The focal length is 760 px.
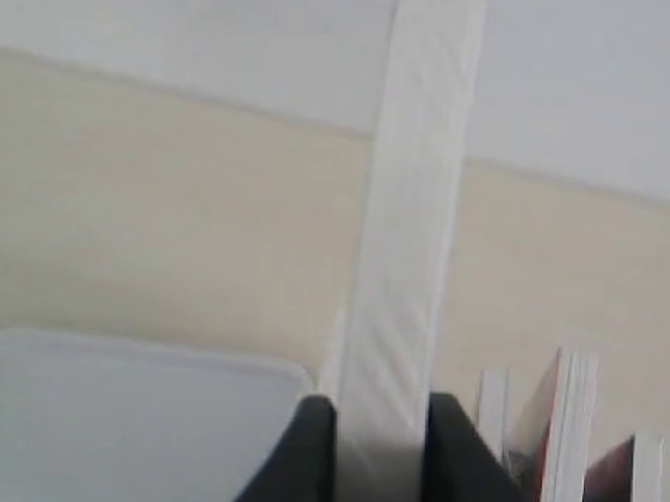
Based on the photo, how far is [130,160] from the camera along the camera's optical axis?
662 mm

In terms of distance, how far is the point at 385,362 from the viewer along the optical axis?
9.5 centimetres

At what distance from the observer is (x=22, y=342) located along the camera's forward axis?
597mm

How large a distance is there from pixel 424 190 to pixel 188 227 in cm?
54.8

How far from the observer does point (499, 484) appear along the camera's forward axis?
88mm

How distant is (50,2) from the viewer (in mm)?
637

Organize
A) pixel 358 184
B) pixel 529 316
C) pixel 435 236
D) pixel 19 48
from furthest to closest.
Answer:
1. pixel 19 48
2. pixel 358 184
3. pixel 529 316
4. pixel 435 236

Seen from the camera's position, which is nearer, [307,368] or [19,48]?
[307,368]

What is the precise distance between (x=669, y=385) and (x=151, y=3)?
475 millimetres

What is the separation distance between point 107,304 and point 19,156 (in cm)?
17.1

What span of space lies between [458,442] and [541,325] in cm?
48.0

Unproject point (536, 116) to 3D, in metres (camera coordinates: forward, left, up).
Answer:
(0.549, -0.148, 0.099)

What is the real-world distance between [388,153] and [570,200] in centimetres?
53.5

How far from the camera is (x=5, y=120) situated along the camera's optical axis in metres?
0.696

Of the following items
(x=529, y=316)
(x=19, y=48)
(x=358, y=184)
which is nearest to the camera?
(x=529, y=316)

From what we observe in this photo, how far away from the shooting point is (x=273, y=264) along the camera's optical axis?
1.982 ft

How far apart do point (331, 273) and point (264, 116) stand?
16.5cm

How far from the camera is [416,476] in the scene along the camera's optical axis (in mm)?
99

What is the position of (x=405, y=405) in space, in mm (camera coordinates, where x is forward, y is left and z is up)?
(95, -9, -19)

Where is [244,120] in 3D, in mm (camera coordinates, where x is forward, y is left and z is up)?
(667, 79, 113)

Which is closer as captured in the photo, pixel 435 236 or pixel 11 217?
pixel 435 236

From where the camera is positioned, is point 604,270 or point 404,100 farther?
point 604,270

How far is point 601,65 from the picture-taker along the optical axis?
0.483 m
